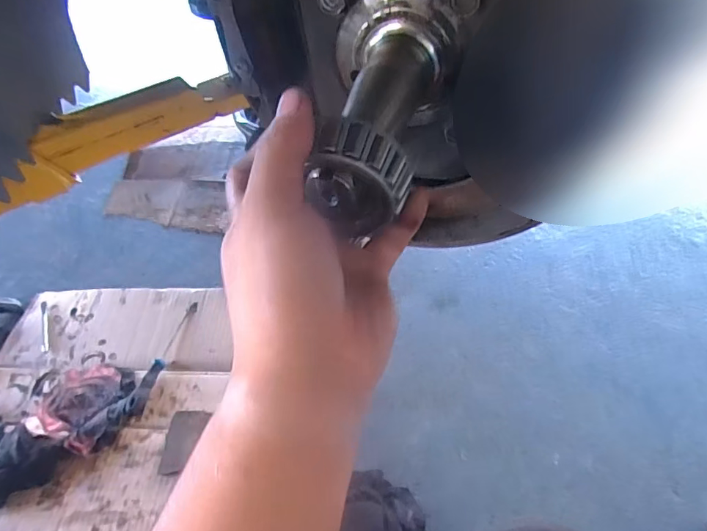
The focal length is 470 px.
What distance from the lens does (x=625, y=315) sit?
0.819 meters

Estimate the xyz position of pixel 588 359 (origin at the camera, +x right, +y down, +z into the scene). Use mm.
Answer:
(386, 153, 771)

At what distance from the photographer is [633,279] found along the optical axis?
86.5 cm

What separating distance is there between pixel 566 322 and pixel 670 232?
325mm

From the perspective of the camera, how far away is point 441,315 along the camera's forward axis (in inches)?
33.40

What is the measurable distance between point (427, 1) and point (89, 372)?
2.696 ft

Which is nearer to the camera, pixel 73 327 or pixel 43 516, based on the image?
pixel 43 516

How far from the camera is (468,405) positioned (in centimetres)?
72.5

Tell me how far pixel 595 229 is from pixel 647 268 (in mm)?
126

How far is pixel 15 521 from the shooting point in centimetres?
67.5

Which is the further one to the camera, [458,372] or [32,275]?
[32,275]

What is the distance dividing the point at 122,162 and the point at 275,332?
1.203m

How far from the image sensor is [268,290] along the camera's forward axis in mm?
179

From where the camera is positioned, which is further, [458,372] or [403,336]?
[403,336]

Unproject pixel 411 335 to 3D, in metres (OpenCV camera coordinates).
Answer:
(0.105, 0.126, 0.846)

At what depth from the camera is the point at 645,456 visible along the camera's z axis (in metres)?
0.673

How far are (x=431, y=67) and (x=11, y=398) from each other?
2.945 ft

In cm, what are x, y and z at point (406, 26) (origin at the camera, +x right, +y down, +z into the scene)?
(3.2, -14.4, 28.3)

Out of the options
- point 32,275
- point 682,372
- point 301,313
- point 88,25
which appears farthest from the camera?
point 32,275

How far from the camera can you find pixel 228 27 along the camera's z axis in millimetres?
294

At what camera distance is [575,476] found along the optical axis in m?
0.662

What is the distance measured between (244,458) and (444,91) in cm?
24.5

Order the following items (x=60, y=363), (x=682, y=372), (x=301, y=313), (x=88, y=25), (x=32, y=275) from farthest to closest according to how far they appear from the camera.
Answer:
1. (x=32, y=275)
2. (x=60, y=363)
3. (x=682, y=372)
4. (x=88, y=25)
5. (x=301, y=313)
